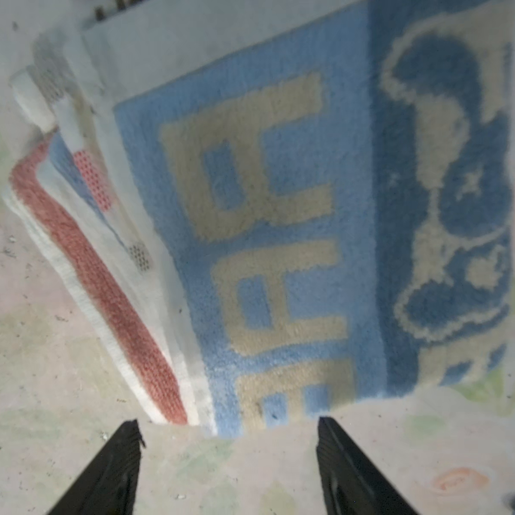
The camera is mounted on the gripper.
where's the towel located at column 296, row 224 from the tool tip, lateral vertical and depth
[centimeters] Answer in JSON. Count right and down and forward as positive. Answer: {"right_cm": 2.5, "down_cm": -5.6, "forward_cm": 3.2}
